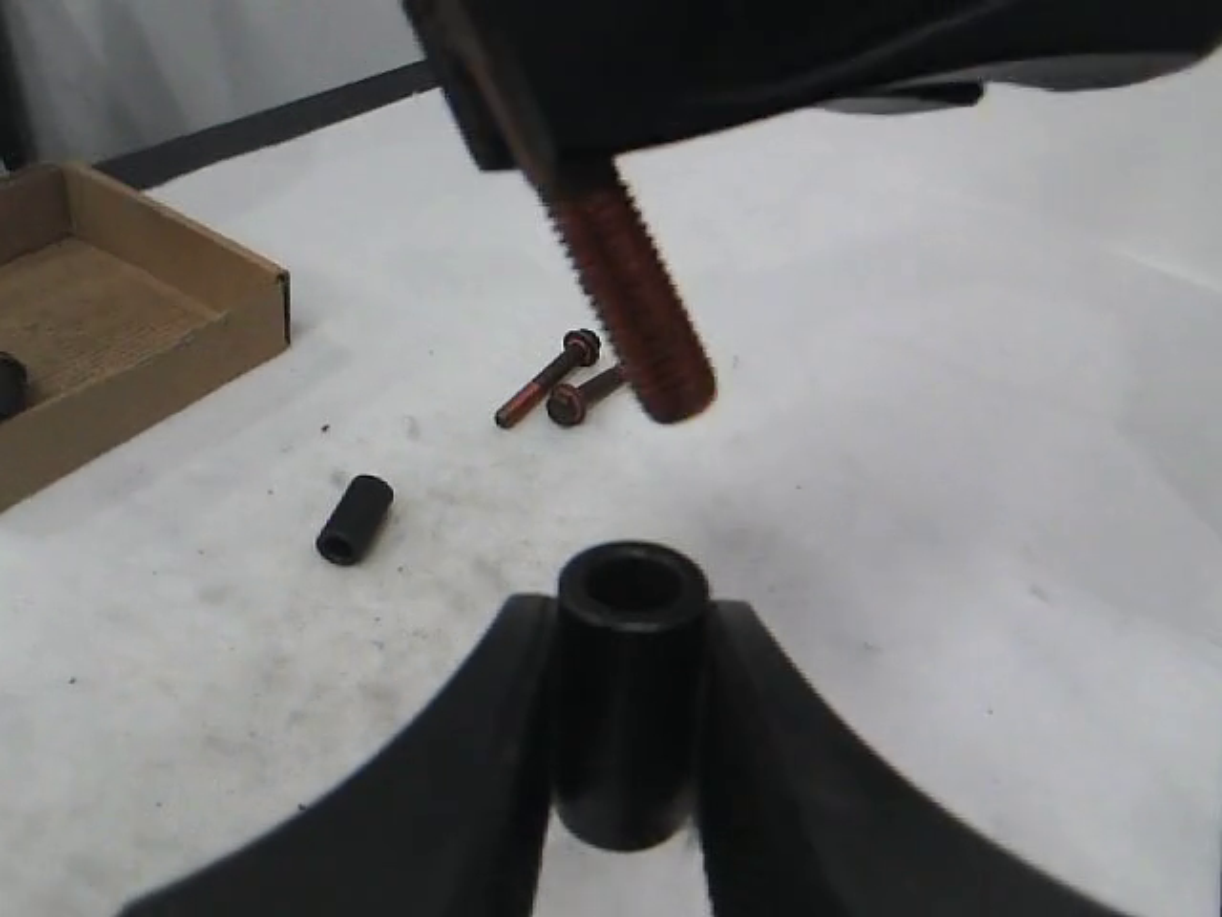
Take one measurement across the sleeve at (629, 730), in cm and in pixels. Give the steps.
True span ≈ 3.6 cm
Endpoints: (625, 851), (636, 542)
Apparent span = √((636 - 625)² + (851 - 542)²) = 309 px
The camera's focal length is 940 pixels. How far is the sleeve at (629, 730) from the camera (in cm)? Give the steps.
Depth = focal length · true span / apparent span = 940 · 3.6 / 309 = 11.0 cm
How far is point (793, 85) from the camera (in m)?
0.083
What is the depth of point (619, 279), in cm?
9.2
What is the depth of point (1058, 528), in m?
0.415
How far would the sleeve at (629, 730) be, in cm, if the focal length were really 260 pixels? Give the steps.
Depth = focal length · true span / apparent span = 260 · 3.6 / 309 = 3.0 cm
